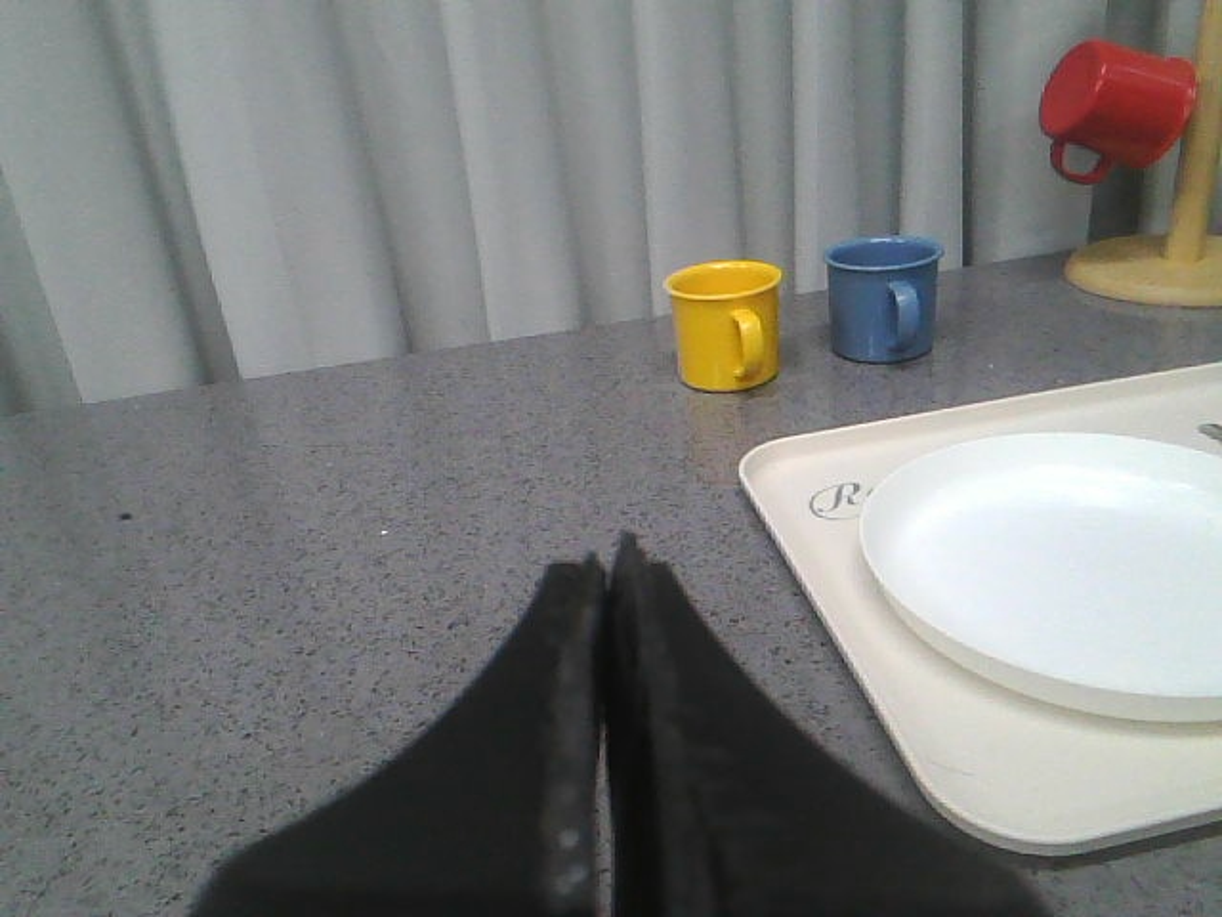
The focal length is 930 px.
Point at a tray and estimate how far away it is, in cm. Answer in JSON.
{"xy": [1033, 774], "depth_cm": 30.6}
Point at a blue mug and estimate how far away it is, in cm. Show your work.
Position in the image: (884, 276)
Opposite edges: (829, 298), (934, 298)
Apparent size = 934 − 829 = 105 px
Real size ≈ 6.8 cm
Depth = focal length × real size / apparent size = 930 × 6.8 / 105 = 60.2 cm
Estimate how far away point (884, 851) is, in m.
0.060
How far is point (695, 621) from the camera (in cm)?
9.8
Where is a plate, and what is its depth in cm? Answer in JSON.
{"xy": [1051, 558], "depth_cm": 40.8}
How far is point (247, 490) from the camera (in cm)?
57.0
